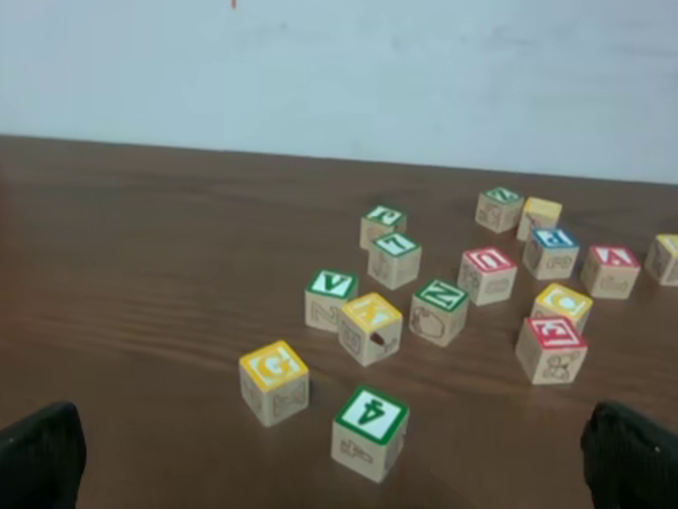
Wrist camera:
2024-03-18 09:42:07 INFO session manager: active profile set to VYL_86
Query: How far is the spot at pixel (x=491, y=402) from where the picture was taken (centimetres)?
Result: Depth: 31.4 cm.
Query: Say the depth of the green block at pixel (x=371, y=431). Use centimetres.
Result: Close to 25.8 cm.
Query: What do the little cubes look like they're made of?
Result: They appear to be made of light-coloured wood.
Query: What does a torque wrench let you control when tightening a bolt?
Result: How much torque is applied
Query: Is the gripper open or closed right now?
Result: The gripper is open, with its two dark fingers far apart.
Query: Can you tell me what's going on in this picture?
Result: Wooden alphabet blocks with coloured tops are scattered on a dark brown surface in front of a pale wall, with two black gripper fingers at the lower edges.
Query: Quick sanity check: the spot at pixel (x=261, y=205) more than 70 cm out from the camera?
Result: no
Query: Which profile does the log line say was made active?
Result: VYL_86
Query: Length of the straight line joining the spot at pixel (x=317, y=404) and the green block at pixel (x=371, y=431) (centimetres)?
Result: Approximately 5.9 cm.
